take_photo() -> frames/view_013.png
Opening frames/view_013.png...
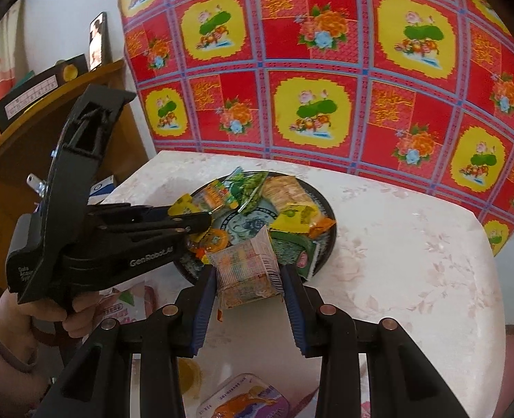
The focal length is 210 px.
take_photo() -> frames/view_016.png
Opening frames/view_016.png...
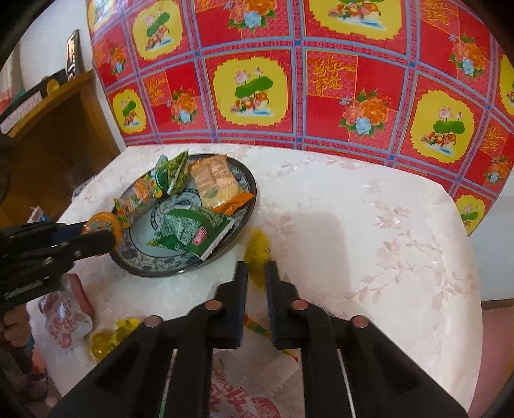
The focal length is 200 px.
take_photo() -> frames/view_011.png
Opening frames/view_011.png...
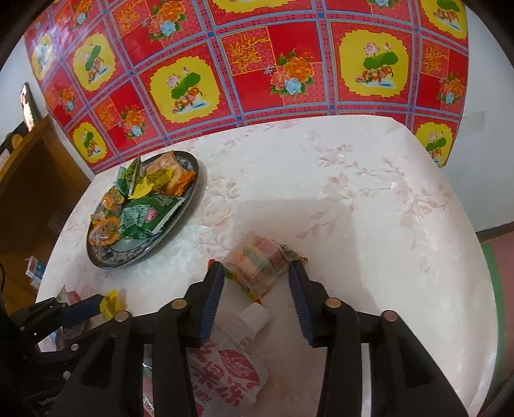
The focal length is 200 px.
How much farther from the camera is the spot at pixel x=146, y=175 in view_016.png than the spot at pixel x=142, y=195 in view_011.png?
5.8 cm
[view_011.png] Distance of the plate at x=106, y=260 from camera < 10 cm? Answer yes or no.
no
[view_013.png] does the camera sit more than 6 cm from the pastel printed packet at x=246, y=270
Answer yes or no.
yes
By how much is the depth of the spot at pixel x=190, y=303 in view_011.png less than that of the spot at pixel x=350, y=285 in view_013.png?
9.4 cm
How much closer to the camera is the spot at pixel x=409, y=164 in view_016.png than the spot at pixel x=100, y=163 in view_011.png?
13.4 cm
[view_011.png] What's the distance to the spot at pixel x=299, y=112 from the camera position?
roughly 27.0 cm
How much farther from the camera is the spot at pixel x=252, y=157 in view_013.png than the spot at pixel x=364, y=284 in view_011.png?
27.2 cm
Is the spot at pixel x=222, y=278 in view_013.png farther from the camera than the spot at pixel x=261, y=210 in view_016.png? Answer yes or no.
no
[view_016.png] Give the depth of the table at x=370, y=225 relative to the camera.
roughly 16.7 cm
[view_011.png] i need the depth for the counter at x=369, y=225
roughly 12.9 cm
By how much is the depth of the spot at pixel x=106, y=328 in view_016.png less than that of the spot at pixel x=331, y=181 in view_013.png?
16.7 cm
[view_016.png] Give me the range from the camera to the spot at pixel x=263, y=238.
roughly 15.7 cm
